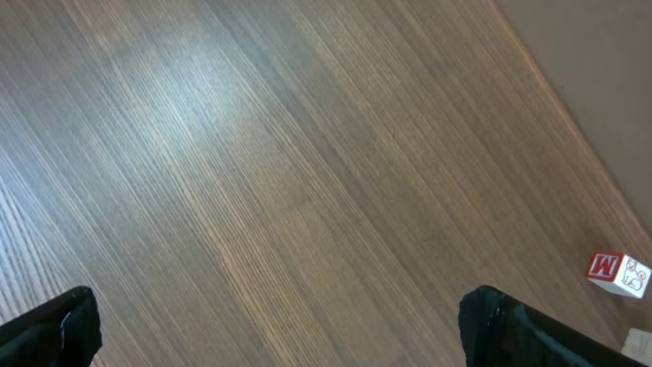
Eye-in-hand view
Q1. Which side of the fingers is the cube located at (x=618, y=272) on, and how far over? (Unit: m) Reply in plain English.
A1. Seen from the wrist camera, the cube located at (x=618, y=272) is offset from the fingertips by 0.306 meters right.

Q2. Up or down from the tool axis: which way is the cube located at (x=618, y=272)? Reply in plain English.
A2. To aim directly at the cube located at (x=618, y=272), the end effector must shift, in its own frame, down.

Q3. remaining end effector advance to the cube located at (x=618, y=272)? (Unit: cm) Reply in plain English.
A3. The along-axis distance from the fingertips to the cube located at (x=618, y=272) works out to 20.3 centimeters.

